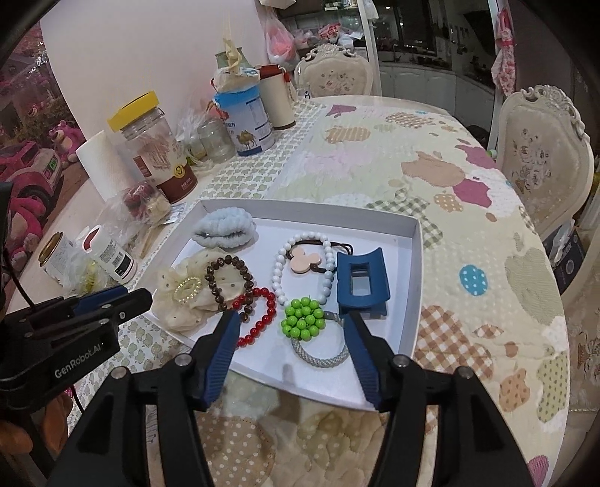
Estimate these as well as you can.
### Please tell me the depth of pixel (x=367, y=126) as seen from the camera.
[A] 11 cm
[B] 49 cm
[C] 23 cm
[B] 49 cm

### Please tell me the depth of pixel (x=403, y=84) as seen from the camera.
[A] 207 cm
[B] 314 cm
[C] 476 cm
[A] 207 cm

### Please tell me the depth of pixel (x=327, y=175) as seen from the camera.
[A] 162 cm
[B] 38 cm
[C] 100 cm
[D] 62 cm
[B] 38 cm

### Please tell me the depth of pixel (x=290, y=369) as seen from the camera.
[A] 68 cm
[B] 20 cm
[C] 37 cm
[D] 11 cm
[B] 20 cm

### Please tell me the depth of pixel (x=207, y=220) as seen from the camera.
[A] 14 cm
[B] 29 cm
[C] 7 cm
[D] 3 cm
[B] 29 cm

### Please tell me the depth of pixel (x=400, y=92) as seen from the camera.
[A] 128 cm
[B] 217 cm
[B] 217 cm

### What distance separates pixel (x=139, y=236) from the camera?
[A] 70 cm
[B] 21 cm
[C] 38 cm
[C] 38 cm

